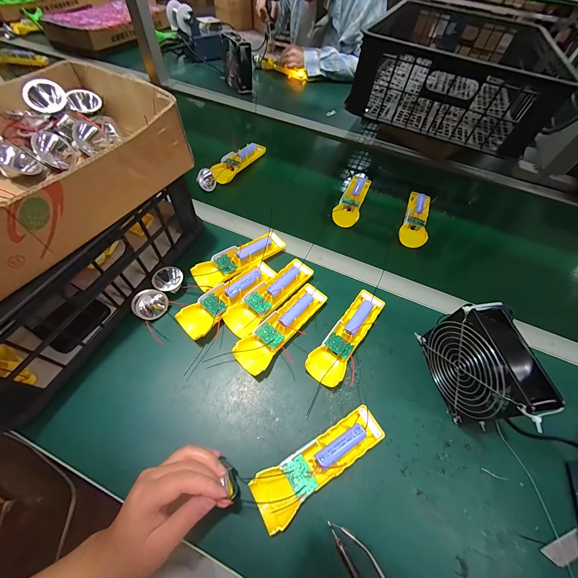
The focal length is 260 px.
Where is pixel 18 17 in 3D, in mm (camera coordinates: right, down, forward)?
(-977, -981, 942)

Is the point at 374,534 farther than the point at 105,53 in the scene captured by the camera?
No

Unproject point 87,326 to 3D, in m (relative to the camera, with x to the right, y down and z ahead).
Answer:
(-0.280, 0.053, 0.362)

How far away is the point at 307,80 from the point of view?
0.909m

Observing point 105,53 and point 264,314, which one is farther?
point 105,53

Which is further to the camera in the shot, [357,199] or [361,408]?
[357,199]

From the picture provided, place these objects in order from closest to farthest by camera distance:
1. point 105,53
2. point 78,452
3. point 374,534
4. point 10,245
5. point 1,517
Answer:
point 10,245
point 374,534
point 78,452
point 1,517
point 105,53

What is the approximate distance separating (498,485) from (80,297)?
0.556 metres

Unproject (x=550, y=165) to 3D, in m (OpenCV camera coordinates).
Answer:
(0.594, -0.279, 0.591)

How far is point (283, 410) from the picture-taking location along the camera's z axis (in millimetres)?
341

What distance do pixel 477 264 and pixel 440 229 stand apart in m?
0.236

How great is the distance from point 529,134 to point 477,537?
0.657 metres

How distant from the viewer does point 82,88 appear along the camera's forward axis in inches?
14.91

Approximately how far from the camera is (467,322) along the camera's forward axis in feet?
1.006

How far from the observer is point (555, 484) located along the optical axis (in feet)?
1.054

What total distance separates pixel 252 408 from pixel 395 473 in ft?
0.622

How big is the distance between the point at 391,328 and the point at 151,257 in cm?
40.9

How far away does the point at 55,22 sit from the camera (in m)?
0.829

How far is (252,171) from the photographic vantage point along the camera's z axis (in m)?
0.635

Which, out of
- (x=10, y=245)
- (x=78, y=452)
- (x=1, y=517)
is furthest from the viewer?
(x=1, y=517)

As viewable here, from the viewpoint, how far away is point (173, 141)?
1.071ft

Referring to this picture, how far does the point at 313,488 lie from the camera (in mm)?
278

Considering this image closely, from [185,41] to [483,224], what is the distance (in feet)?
3.759
